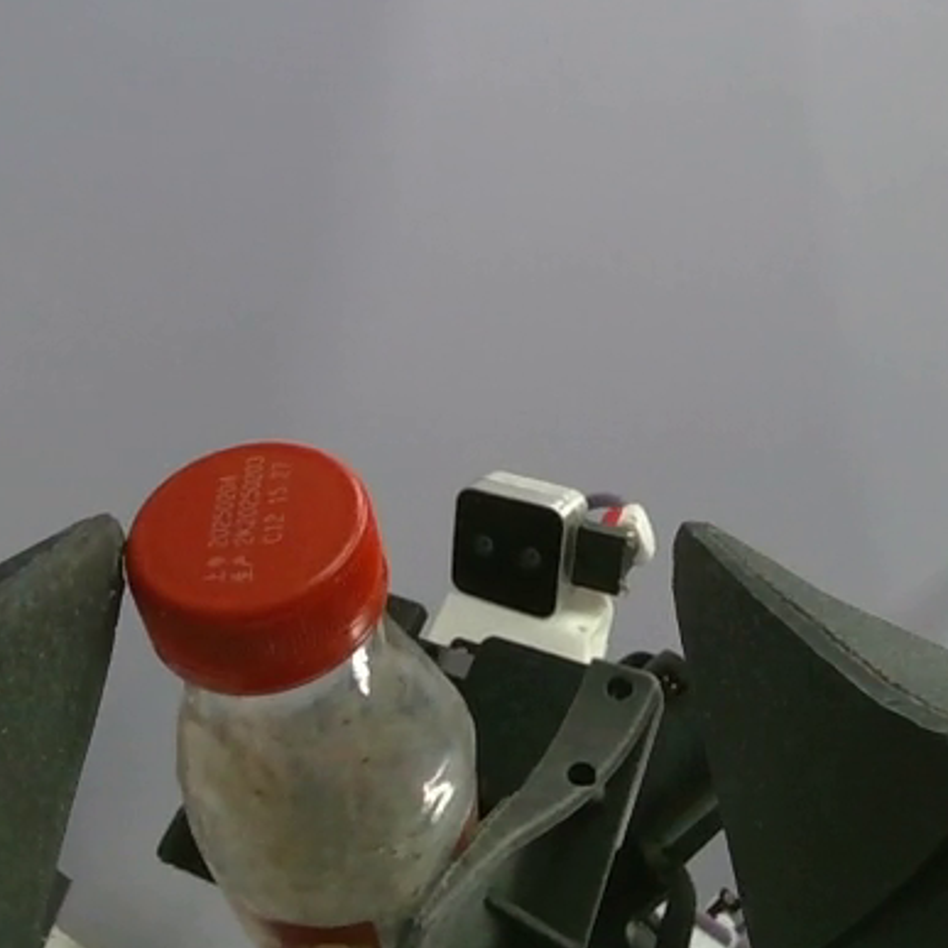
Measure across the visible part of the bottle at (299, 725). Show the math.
Real size: about 5.7 cm
Edges: (177, 756), (453, 688)
Apparent size = sqrt((453 - 177)^2 + (756 - 688)^2) = 284 px
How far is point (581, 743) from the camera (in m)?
0.26
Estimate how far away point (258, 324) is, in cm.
68.0
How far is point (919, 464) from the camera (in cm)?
75.3
